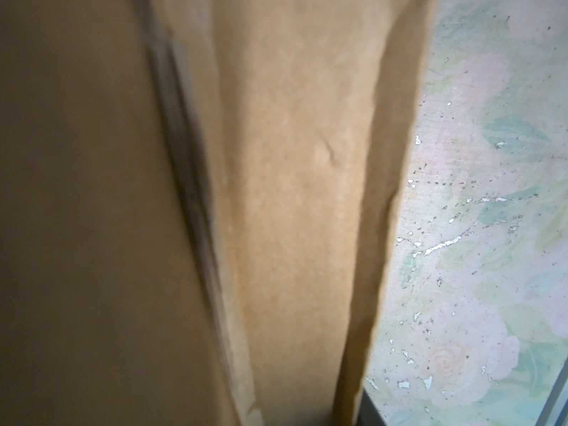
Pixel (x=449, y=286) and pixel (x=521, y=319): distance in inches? 3.0
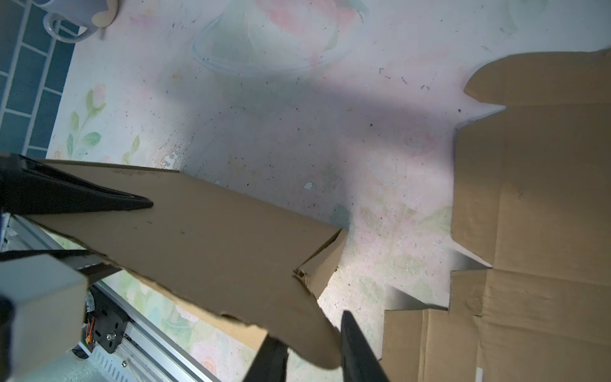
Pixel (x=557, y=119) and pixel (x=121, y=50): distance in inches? 25.5
